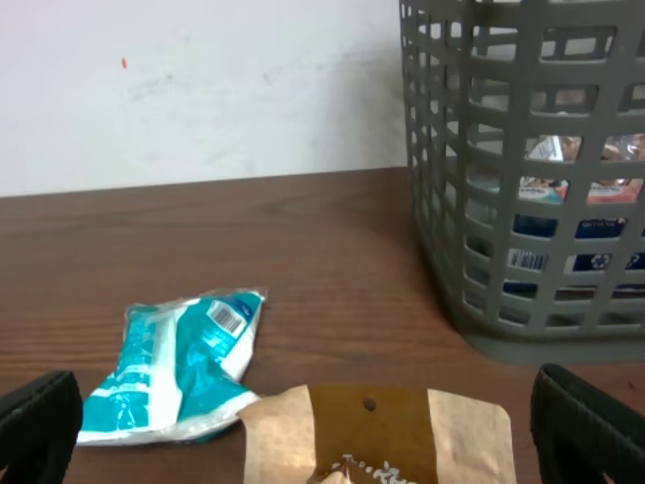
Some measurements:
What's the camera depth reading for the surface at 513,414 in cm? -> 28.1
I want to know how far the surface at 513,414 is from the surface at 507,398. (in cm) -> 1.3
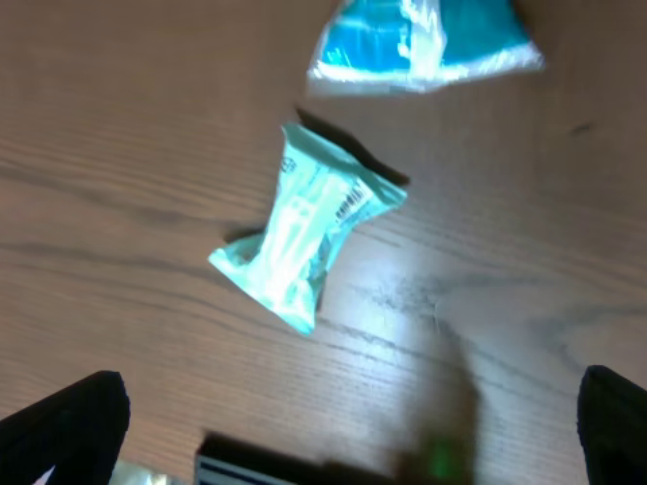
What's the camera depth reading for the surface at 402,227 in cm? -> 29.3
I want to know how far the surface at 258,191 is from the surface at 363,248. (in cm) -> 8.4
